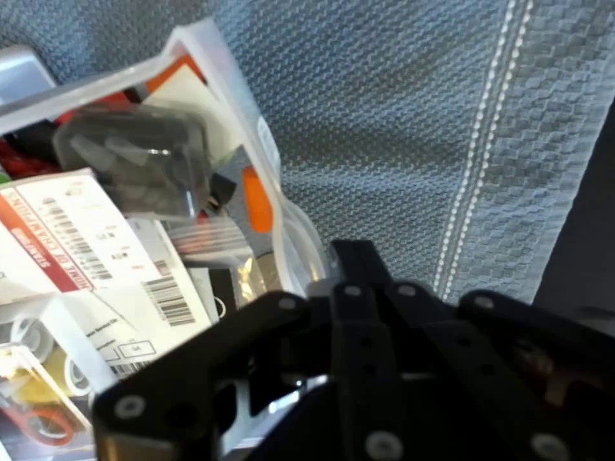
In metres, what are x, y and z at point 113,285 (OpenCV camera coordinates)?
(-0.076, 0.022, 0.178)

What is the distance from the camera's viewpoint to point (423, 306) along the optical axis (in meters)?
0.124

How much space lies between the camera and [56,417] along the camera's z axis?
0.195 meters

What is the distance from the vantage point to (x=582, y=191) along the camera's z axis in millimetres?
289

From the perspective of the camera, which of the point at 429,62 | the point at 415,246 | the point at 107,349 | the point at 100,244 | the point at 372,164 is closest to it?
the point at 100,244

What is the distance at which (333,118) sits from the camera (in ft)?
0.886

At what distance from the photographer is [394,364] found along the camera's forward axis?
0.304 ft

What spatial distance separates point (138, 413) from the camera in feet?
0.270

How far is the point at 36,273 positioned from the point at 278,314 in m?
0.109

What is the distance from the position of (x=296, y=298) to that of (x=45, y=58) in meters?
0.229

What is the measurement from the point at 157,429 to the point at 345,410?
0.110 ft

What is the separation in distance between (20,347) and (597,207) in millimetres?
310

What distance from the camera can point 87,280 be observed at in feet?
0.573

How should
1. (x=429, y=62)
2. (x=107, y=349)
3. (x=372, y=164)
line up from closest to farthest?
(x=107, y=349) → (x=429, y=62) → (x=372, y=164)

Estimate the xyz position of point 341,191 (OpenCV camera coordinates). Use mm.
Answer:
(21, -24, 293)

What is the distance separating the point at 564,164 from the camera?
280 millimetres

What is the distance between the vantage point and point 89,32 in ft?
0.817

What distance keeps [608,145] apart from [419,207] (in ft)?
0.344

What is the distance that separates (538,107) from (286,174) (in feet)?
0.467

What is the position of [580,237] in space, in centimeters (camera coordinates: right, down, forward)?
(16.7, 0.4, 30.4)

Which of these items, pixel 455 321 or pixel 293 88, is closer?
pixel 455 321

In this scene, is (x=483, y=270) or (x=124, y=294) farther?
(x=483, y=270)

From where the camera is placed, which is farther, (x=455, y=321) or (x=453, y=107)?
(x=453, y=107)
